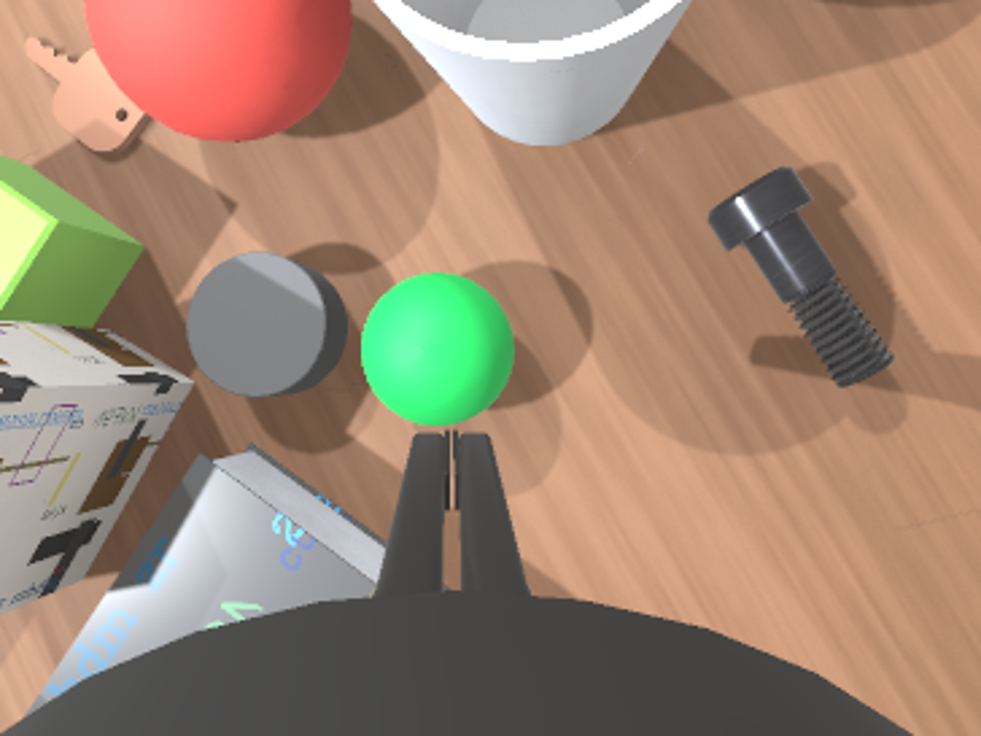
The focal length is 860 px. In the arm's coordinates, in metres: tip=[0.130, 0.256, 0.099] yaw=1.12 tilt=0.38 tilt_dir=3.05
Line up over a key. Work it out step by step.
Key: pixel (90, 101)
Where the gripper would land: (495, 419)
Error right in the image ≈ -0.123 m
Error up in the image ≈ 0.095 m
Image right, in the arm's axes = (cos(yaw), sin(yaw)) = (cos(1.12), sin(1.12)) = (0.436, 0.900)
Image up, in the arm's axes = (-sin(yaw), cos(yaw)) = (-0.900, 0.436)
Move = error right × image right + error up × image up = -0.123 × (0.436, 0.900) + 0.095 × (-0.900, 0.436) = (-0.139, -0.069) m
Goal = tip + move = (0.130, 0.256) + (-0.139, -0.069) = (-0.009, 0.187) m
Distance to move = √((-0.139)² + (-0.069)²) = 0.155 m
Lined up already (within 0.02 m)? 0.155 ≥ 0.02, so no
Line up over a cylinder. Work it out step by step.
Cylinder: pixel (265, 324)
Where the gripper would land: (495, 419)
Error right in the image ≈ -0.059 m
Error up in the image ≈ 0.026 m
Image right, in the arm's axes = (cos(yaw), sin(yaw)) = (cos(1.12), sin(1.12)) = (0.436, 0.900)
Image up, in the arm's axes = (-sin(yaw), cos(yaw)) = (-0.900, 0.436)
Move = error right × image right + error up × image up = -0.059 × (0.436, 0.900) + 0.026 × (-0.900, 0.436) = (-0.049, -0.042) m
Goal = tip + move = (0.130, 0.256) + (-0.049, -0.042) = (0.081, 0.214) m
Distance to move = √((-0.049)² + (-0.042)²) = 0.065 m
Lined up already (within 0.02 m)? 0.065 ≥ 0.02, so no
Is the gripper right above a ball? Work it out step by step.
Ball: pixel (437, 349)
Where the gripper would land: (495, 419)
Error right in the image ≈ -0.010 m
Error up in the image ≈ 0.019 m
Image right, in the arm's axes = (cos(yaw), sin(yaw)) = (cos(1.12), sin(1.12)) = (0.436, 0.900)
Image up, in the arm's axes = (-sin(yaw), cos(yaw)) = (-0.900, 0.436)
Move = error right × image right + error up × image up = -0.010 × (0.436, 0.900) + 0.019 × (-0.900, 0.436) = (-0.021, -0.001) m
Goal = tip + move = (0.130, 0.256) + (-0.021, -0.001) = (0.109, 0.255) m
Distance to move = √((-0.021)² + (-0.001)²) = 0.021 m
Lined up (within 0.02 m)? 0.021 ≥ 0.02, so no
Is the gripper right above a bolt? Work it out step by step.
Bolt: pixel (801, 273)
Where the gripper would land: (495, 419)
Error right in the image ≈ 0.077 m
Error up in the image ≈ 0.037 m
Image right, in the arm's axes = (cos(yaw), sin(yaw)) = (cos(1.12), sin(1.12)) = (0.436, 0.900)
Image up, in the arm's axes = (-sin(yaw), cos(yaw)) = (-0.900, 0.436)
Move = error right × image right + error up × image up = 0.077 × (0.436, 0.900) + 0.037 × (-0.900, 0.436) = (0.000, 0.085) m
Goal = tip + move = (0.130, 0.256) + (0.000, 0.085) = (0.130, 0.341) m
Distance to move = √(0.000² + 0.085²) = 0.085 m
Lined up (within 0.02 m)? 0.085 ≥ 0.02, so no
